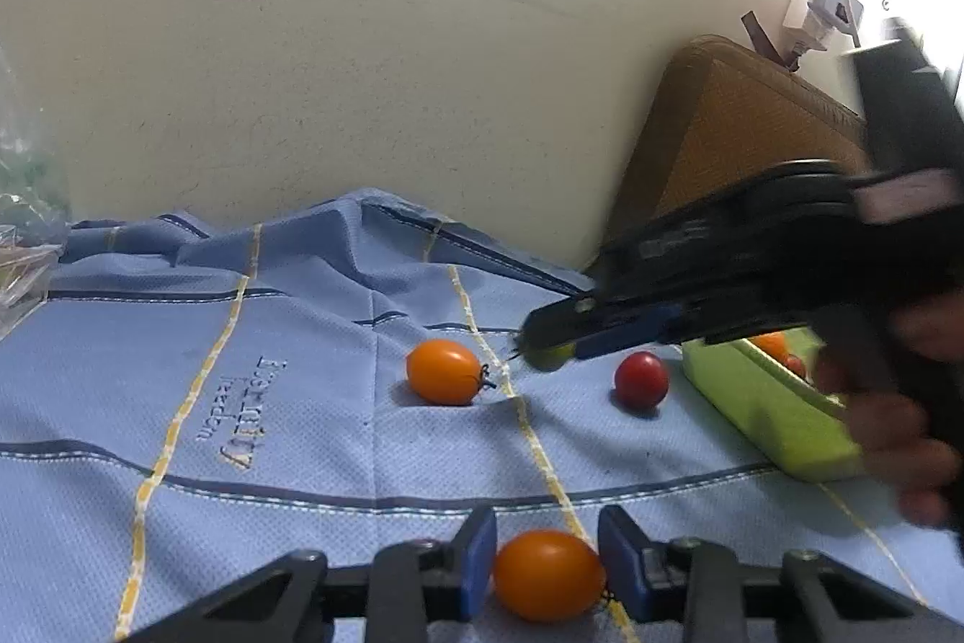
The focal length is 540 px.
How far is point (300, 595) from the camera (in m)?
0.076
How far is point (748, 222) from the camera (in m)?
0.147
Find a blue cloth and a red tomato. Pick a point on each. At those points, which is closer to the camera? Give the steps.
Blue cloth: at (253, 476), depth ≈ 17.0 cm
Red tomato: at (641, 380), depth ≈ 28.2 cm
Comparison: 17.0 < 28.2
Closer: blue cloth
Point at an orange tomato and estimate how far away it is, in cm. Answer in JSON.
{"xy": [549, 585], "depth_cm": 14.3}
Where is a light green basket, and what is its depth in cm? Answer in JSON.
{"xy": [772, 411], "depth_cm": 26.4}
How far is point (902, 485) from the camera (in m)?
0.140
